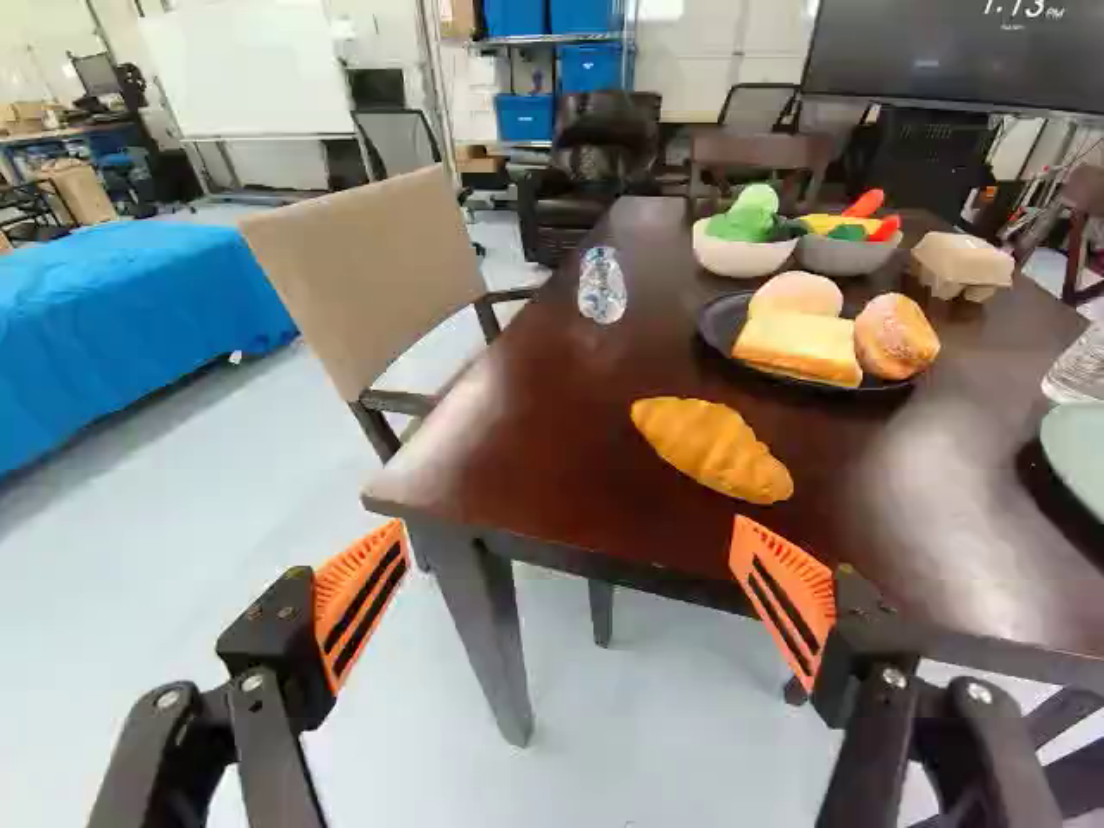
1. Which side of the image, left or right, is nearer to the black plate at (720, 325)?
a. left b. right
b.
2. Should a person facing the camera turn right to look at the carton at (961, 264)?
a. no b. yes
a.
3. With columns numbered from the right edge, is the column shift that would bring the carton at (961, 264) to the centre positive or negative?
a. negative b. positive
b.
